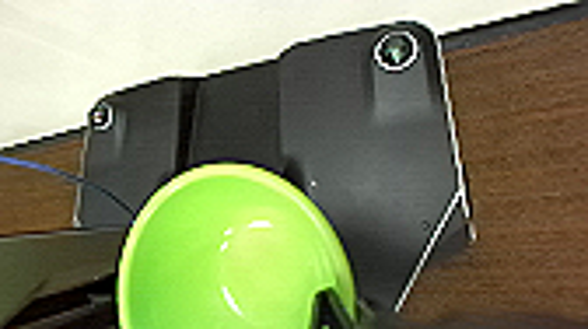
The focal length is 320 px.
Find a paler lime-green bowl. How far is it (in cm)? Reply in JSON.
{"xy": [232, 253], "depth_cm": 18.1}
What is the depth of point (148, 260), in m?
0.17
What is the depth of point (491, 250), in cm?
58.9
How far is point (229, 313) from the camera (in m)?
0.18
